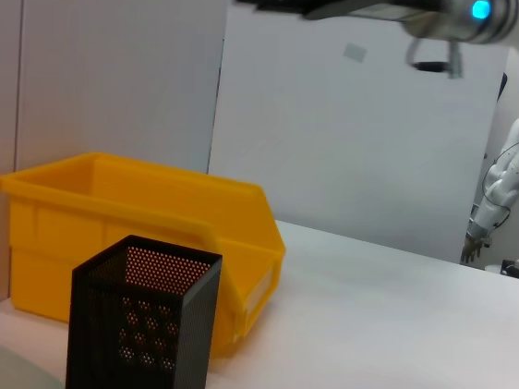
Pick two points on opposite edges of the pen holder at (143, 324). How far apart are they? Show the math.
Actual span ~ 9.5 cm
Opposite edges: (70, 310), (213, 318)
Span in the image = sqrt((213 - 70)**2 + (318 - 310)**2) = 143 px
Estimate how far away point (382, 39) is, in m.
0.780
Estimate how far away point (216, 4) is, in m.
0.781
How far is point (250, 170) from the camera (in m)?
0.855
